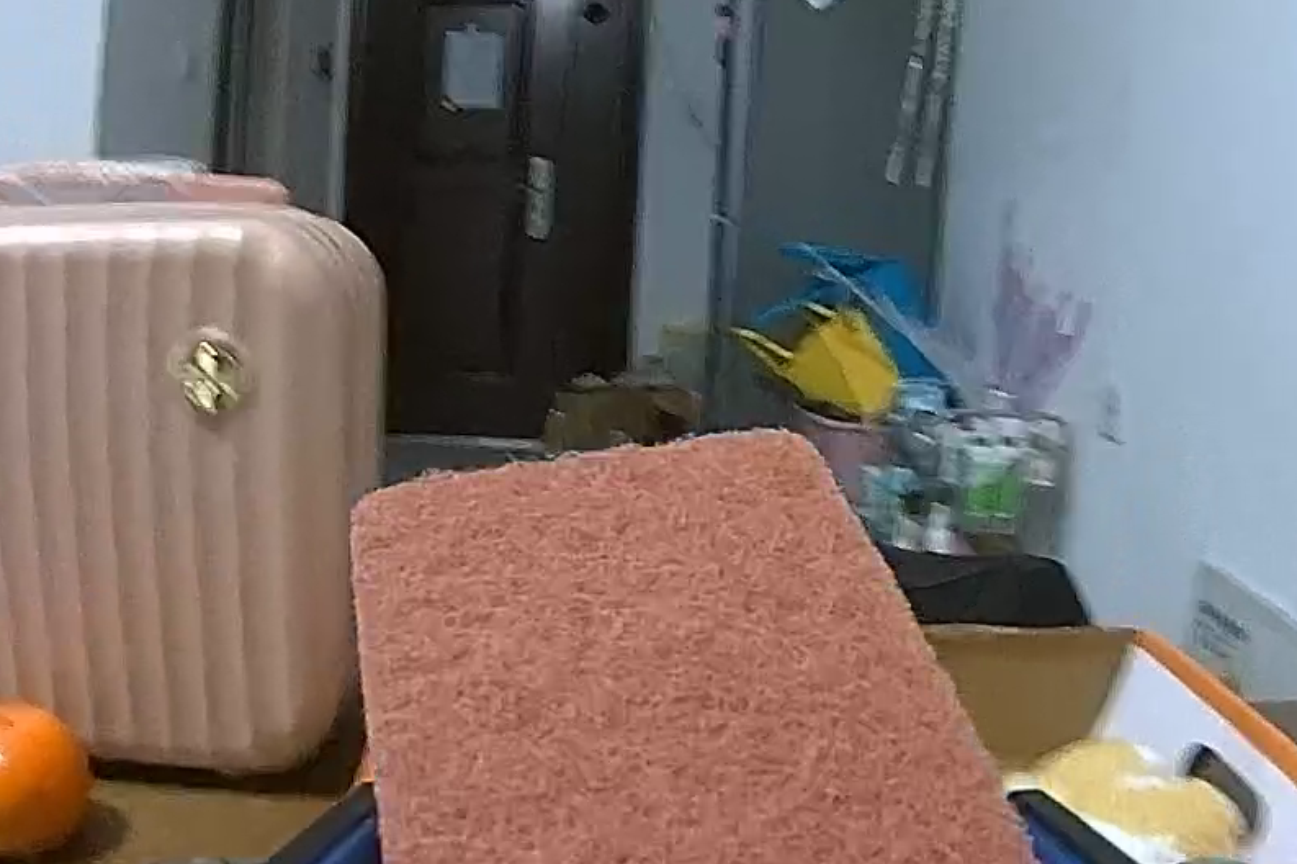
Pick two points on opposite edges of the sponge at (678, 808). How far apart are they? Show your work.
True size ≈ 6.6 cm
Opposite edges: (382, 839), (998, 776)
Apparent size = √((998 − 382)² + (839 − 776)²) = 619 px
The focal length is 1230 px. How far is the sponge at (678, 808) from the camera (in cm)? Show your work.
Depth = focal length × true size ÷ apparent size = 1230 × 6.6 ÷ 619 = 13.1 cm
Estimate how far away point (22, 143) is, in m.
2.315
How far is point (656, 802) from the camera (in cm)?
12.6
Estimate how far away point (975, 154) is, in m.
2.672
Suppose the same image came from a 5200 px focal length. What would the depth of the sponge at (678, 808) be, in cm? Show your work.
Depth = focal length × true size ÷ apparent size = 5200 × 6.6 ÷ 619 = 55.4 cm
